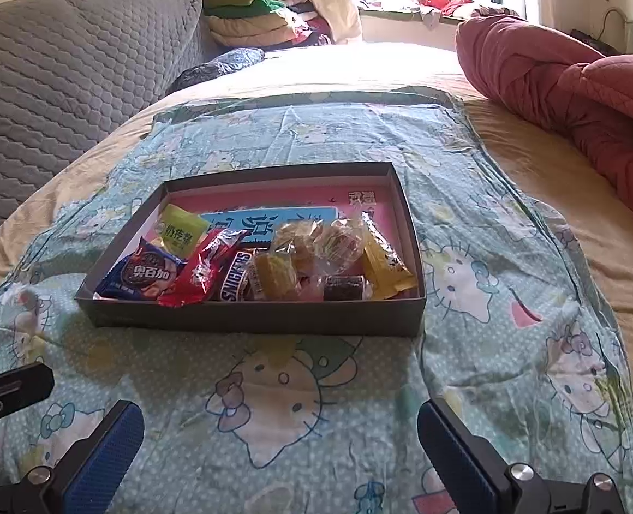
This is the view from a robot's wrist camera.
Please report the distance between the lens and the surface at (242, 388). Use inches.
About 8.3 in from the camera.
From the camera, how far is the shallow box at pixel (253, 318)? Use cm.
It's about 23.6 cm away.
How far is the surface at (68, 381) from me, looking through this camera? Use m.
The depth is 0.211 m.
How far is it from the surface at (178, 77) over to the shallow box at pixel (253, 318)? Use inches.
Roughly 51.9 in.
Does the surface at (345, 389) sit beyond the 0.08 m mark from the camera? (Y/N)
Y
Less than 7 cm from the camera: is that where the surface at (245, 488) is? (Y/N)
N
